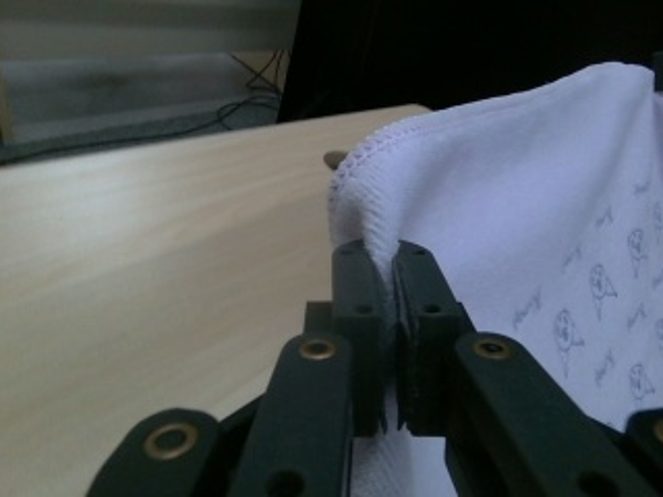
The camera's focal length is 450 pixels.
the surface at (390, 278) range from camera (centimetres): 10
distance camera to the surface at (185, 112) (centimetres): 173
estimated depth of the surface at (510, 117) (centimetres): 18
the surface at (185, 247) observed depth (centimetres): 32
depth difference (the surface at (133, 208) farther than the surface at (204, 324)) (centimetres): 6
measured distance the surface at (133, 208) to the surface at (510, 117) (centimetres): 27
